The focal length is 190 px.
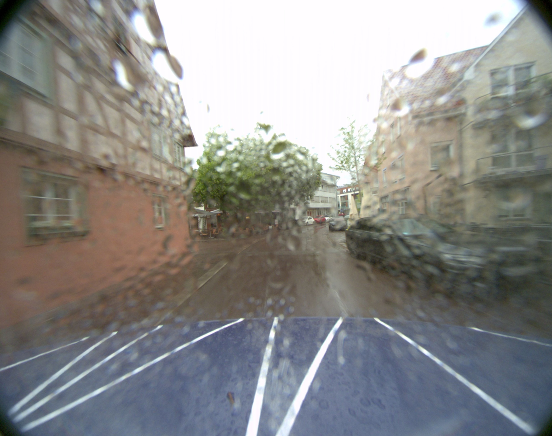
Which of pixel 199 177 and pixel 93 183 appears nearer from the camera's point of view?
pixel 93 183

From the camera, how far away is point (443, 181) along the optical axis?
1002 cm

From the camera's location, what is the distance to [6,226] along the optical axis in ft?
9.88

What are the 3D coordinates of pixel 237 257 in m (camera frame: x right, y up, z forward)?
(-1.72, -1.63, 8.37)

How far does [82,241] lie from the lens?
4.15 metres

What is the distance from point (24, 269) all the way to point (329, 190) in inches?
1955

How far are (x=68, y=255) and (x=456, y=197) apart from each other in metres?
14.6

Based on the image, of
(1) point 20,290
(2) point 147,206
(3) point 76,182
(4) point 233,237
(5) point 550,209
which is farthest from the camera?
(4) point 233,237

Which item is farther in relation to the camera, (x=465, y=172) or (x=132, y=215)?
(x=465, y=172)

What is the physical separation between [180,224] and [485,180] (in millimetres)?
13917

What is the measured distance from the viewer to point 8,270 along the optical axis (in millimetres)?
3024

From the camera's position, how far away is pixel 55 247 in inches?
145

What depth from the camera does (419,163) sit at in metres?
10.3

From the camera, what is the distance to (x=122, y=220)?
537cm

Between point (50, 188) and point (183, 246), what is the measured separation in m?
5.34

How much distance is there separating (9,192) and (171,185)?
16.0 ft

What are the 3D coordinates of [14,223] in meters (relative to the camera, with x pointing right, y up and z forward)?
(-4.21, -0.05, 3.10)

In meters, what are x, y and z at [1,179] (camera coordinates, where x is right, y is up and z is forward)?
(-4.25, 0.63, 2.99)

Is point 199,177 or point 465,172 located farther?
point 199,177

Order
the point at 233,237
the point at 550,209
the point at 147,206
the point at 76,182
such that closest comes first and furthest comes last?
the point at 76,182 < the point at 147,206 < the point at 550,209 < the point at 233,237

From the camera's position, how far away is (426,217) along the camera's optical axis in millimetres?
9865

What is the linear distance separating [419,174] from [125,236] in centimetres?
1305

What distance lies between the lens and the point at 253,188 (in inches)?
677
